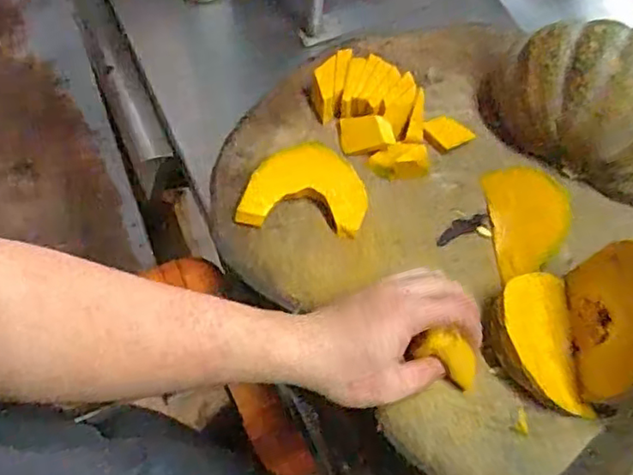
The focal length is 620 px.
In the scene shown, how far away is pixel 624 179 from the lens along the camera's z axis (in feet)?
1.725

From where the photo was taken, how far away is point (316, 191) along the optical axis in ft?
1.736

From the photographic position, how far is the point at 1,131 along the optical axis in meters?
1.841

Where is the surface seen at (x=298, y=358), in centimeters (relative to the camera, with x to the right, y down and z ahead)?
(-1.2, 7.9, 40.3)

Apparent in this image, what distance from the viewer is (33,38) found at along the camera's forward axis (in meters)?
1.928

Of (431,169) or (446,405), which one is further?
(431,169)

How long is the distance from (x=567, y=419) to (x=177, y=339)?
0.280m

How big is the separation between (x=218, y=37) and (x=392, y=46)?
0.457 m

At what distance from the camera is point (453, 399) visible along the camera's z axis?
0.452 m

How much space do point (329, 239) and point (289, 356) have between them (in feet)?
0.478

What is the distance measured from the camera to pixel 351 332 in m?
0.410

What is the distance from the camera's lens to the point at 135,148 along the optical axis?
87.0 centimetres

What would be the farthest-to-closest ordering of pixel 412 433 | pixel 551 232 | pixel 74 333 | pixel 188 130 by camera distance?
pixel 188 130 → pixel 551 232 → pixel 412 433 → pixel 74 333

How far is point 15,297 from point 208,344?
11.2 centimetres

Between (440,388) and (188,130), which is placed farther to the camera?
(188,130)

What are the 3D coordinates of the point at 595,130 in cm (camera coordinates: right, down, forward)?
(23.2, -8.9, 51.2)

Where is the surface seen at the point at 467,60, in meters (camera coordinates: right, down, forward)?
(0.164, -0.193, 0.671)

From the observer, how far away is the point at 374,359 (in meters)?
0.410

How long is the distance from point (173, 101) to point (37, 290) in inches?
29.83

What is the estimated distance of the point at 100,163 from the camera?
1740 millimetres

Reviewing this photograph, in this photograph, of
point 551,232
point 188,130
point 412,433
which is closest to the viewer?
point 412,433

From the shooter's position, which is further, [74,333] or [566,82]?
[566,82]

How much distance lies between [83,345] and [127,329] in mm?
25
